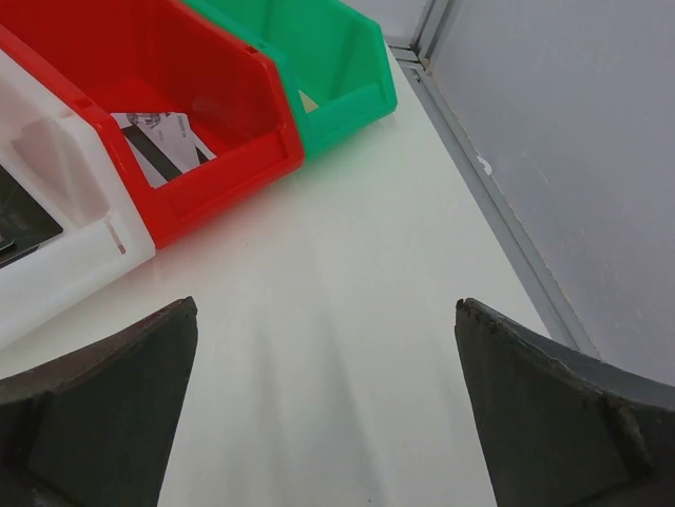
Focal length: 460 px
1. Looking at this photo, is the red bin @ <233, 158> or the surface at <343, 91> farther from where the picture was taken?
[1] the surface at <343, 91>
[2] the red bin @ <233, 158>
[1]
2. Tell which is farther away: the surface at <300, 214> or the surface at <316, 348>.
[1] the surface at <316, 348>
[2] the surface at <300, 214>
[2]
3. Report the depth value at the surface at <450, 371>.
[1] 0.270 m
[2] 0.128 m
[1]
4. Estimate the camera's range to the surface at <27, 387>.
[1] 0.076 m
[2] 0.036 m
[3] 0.344 m
[4] 0.162 m
[1]
